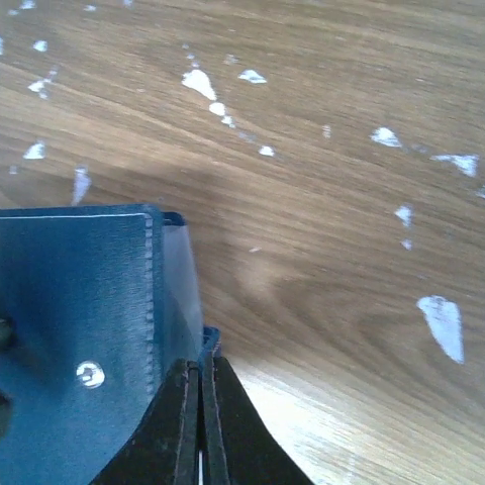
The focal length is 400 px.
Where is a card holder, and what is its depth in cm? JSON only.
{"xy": [94, 283], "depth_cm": 12.1}
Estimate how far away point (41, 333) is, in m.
0.13
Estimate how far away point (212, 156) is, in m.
0.14
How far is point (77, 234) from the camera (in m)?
0.12
